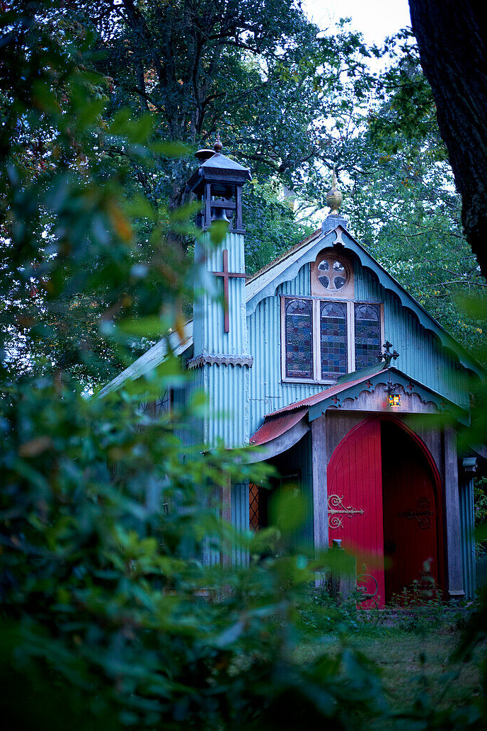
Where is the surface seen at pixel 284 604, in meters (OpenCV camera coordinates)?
(0.11, 0.62, 1.92)

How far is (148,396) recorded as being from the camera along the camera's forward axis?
7.08 feet

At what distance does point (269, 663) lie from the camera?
2.12 m

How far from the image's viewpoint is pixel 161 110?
77.0ft

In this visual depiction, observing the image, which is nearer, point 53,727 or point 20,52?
point 53,727

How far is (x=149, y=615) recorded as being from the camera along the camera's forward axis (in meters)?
1.77

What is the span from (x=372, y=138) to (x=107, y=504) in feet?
30.6

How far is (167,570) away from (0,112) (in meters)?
1.98

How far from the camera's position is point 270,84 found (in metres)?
22.9

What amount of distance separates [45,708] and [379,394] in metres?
11.5

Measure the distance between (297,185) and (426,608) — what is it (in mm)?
16452

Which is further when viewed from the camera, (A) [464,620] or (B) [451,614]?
(B) [451,614]

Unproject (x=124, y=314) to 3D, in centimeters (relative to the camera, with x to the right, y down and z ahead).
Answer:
(-35, -15, 217)

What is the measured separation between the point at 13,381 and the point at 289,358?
12512 millimetres

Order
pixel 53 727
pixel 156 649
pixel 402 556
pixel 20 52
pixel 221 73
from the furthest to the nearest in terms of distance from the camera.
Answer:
1. pixel 221 73
2. pixel 402 556
3. pixel 20 52
4. pixel 156 649
5. pixel 53 727

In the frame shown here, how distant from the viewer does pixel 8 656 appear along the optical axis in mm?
1543

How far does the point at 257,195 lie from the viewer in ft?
82.5

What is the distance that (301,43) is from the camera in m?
22.7

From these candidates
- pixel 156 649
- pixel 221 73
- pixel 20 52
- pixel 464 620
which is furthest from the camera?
pixel 221 73

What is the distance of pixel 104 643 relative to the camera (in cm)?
171

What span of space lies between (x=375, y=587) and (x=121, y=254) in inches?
464

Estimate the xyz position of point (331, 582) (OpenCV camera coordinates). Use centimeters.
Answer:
(139, 342, 1159)

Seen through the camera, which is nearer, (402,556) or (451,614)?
(451,614)
